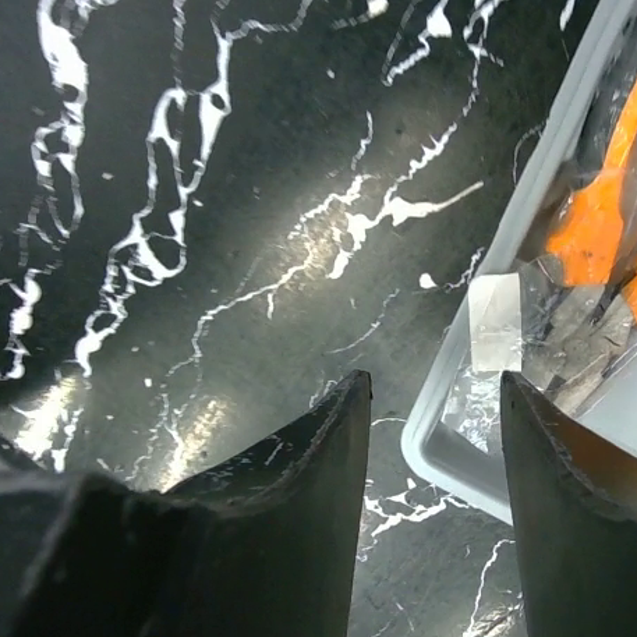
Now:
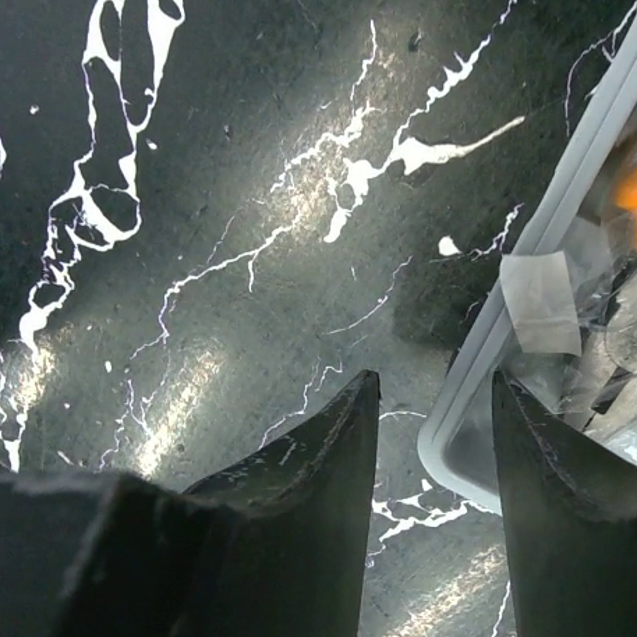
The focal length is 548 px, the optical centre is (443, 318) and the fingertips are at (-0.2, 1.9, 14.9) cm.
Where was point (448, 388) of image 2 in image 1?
[424, 396]
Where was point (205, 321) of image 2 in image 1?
[232, 343]
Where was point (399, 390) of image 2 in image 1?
[389, 400]
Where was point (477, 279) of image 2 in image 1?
[450, 307]
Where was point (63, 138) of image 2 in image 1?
[127, 197]
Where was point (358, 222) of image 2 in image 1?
[357, 262]
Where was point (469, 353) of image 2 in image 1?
[439, 366]
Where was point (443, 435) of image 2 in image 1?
[421, 436]
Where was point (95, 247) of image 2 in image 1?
[145, 283]
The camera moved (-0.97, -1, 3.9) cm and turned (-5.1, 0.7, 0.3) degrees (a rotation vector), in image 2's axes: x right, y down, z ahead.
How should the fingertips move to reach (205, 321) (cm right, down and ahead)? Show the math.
In image 1: (232, 343)
Lens distortion: small
Corrected for the turn = (232, 343) rotated by (5.1, -0.7, -0.3) degrees = (224, 295)
Shift in y = 295 - 321 = -26 px
Pixels from centre = 295 - 318 = -23 px
Depth = (focal length · move down - pixels from centre · move ahead) / shift = (548 · (-1) - (-23) · 3.9) / (-26) = (-548 - (-89.7)) / (-26) = -458.3 / (-26) = 17.6 cm
Right of the camera = (x - centre x) · depth / focal length = (205 - 443) · 17.6 / 548 = -7.6 cm
Down from the camera = (y - centre y) · depth / focal length = (321 - 318) · 17.6 / 548 = 0.1 cm
Offset = (right, down, depth) - fingertips = (-7.6, 0.1, 17.6) - (-0.2, 1.9, 14.9) = (-7.4, -1.8, 2.7) cm
Between the fingers? no
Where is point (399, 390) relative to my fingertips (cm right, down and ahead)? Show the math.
In image 1: (389, 400)
Lens distortion: small
Corrected for the turn = (389, 400) rotated by (5.1, -0.7, -0.3) degrees = (383, 351)
Shift in y = 351 - 390 = -39 px
Pixels from centre = 351 - 318 = 33 px
Depth = (focal length · move down - pixels from centre · move ahead) / shift = (548 · (-1) - 33 · 3.9) / (-39) = (-548 - 128.7) / (-39) = -676.7 / (-39) = 17.4 cm
Right of the camera = (x - centre x) · depth / focal length = (399 - 443) · 17.4 / 548 = -1.4 cm
Down from the camera = (y - centre y) · depth / focal length = (390 - 318) · 17.4 / 548 = 2.3 cm
Offset = (right, down, depth) - fingertips = (-1.4, 2.3, 17.4) - (-0.2, 1.9, 14.9) = (-1.2, 0.4, 2.5) cm
Between the fingers? no
